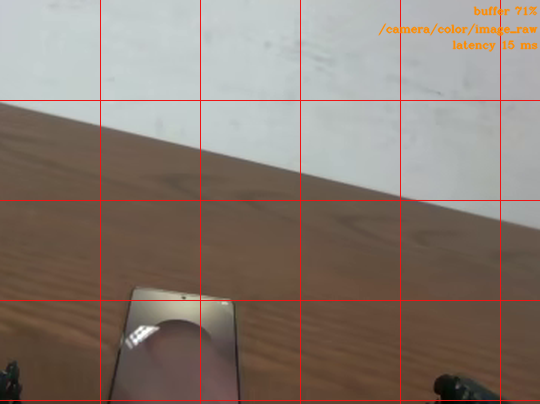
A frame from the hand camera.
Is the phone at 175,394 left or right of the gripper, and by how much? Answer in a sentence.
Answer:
I need to move sideways to line up with the phone at 175,394, and the move is 38 millimetres left.
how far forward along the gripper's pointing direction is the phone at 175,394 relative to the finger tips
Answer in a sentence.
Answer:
Only counting the approach direction, the phone at 175,394 is forward of the fingertip plane by 150 millimetres.
